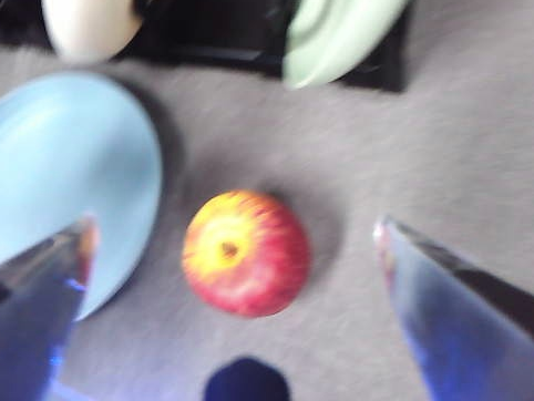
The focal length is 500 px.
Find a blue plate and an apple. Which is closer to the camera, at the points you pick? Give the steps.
Blue plate: pixel (64, 148), depth ≈ 40.4 cm
Apple: pixel (246, 256), depth ≈ 26.5 cm
Compare the depths: 26.5 < 40.4
Closer to the camera: apple
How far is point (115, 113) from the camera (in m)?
0.389
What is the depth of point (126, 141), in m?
0.381
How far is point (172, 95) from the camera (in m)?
0.390
